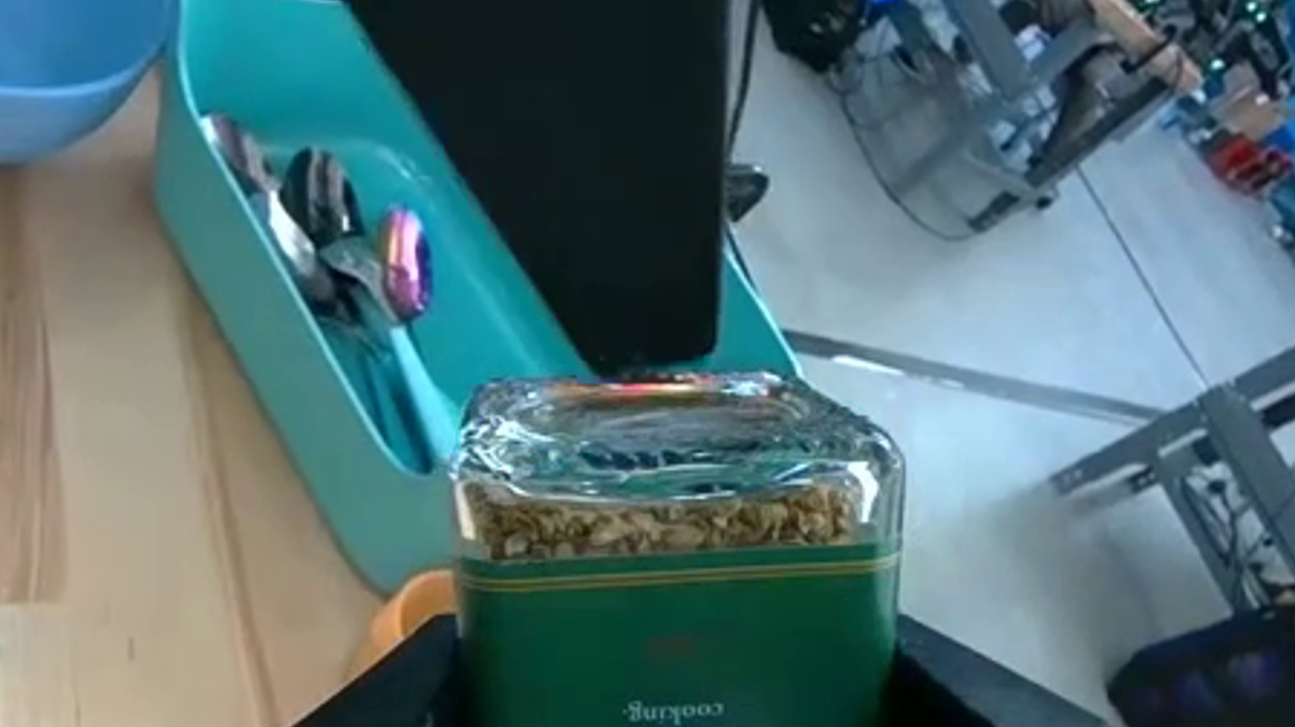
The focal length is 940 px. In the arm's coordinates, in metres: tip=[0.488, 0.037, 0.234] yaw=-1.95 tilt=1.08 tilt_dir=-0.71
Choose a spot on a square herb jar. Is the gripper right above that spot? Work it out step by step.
Square herb jar: pixel (673, 716)
Spot straight below the gripper: (685, 662)
Gap right in the picture ≈ -0.012 m
Gap up in the picture ≈ -0.015 m
Picture right, in the arm's axes = (cos(yaw), sin(yaw)) = (cos(-1.95), sin(-1.95)) = (-0.370, -0.929)
Picture up, in the arm's axes = (-sin(yaw), cos(yaw)) = (0.929, -0.370)
Move = gap right · picture right + gap up · picture up = -0.012 · (-0.370, -0.929) + (-0.015) · (0.929, -0.370) = (-0.009, 0.017) m
New position = tip + move = (0.488, 0.037) + (-0.009, 0.017) = (0.479, 0.054) m
Distance to move = √((-0.009)² + 0.017²) = 0.019 m
Lined up (within 0.02 m)? 0.019 < 0.02, so yes
